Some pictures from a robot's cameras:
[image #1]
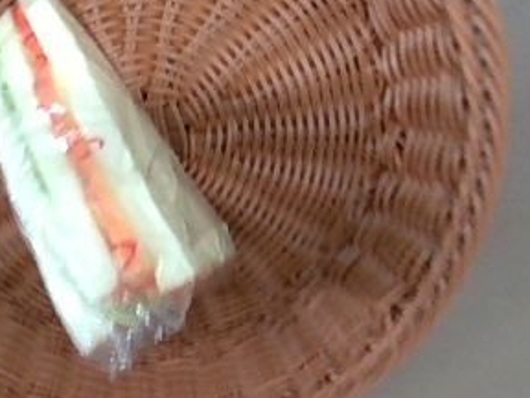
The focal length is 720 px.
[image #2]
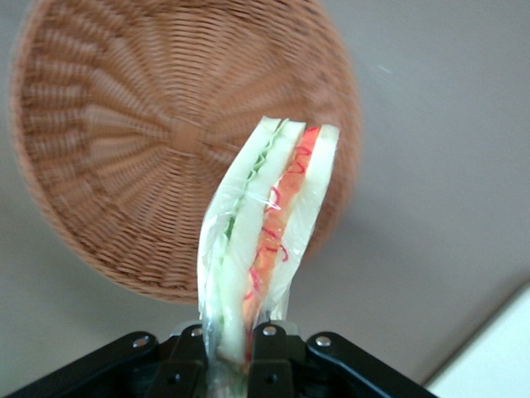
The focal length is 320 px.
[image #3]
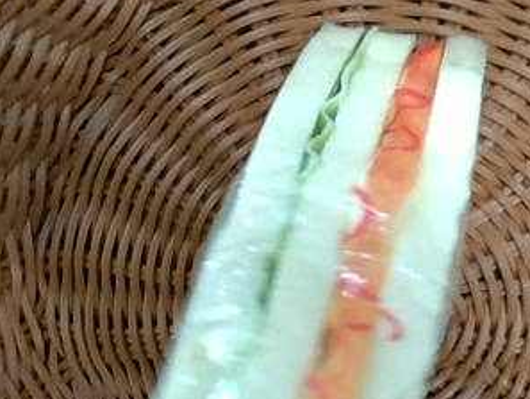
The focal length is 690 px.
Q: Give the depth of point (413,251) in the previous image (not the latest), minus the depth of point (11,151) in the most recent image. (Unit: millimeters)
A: 97 millimeters.
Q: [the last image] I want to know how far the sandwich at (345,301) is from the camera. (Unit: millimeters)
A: 142 millimeters.
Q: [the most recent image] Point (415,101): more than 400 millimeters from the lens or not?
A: No.
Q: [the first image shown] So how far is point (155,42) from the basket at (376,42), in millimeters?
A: 98 millimeters.
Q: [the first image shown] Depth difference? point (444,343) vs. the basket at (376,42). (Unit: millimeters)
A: 59 millimeters.
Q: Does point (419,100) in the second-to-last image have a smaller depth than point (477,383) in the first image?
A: Yes.
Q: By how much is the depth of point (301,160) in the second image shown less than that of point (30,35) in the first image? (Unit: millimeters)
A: 114 millimeters.
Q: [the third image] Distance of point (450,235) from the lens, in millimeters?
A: 152 millimeters.
